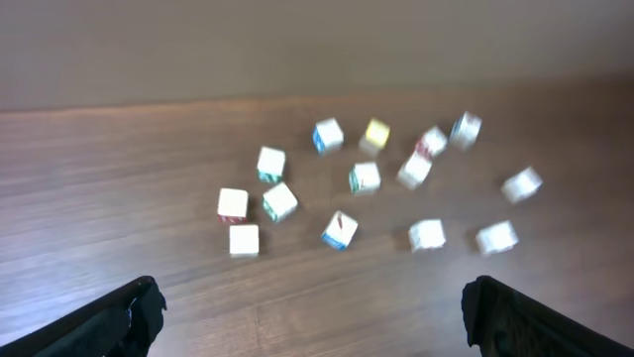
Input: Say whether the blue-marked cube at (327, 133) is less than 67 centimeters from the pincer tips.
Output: yes
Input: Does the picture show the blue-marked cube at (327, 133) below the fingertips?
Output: no
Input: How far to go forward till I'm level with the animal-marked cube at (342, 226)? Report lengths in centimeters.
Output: 24.0 centimeters
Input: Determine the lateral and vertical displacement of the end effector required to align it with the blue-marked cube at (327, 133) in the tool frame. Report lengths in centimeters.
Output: right: 1.3 centimeters; down: 5.9 centimeters
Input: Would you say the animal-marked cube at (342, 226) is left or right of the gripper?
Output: right
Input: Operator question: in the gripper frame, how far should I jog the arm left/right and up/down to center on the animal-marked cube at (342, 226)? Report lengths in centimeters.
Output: right: 2.9 centimeters; down: 14.1 centimeters
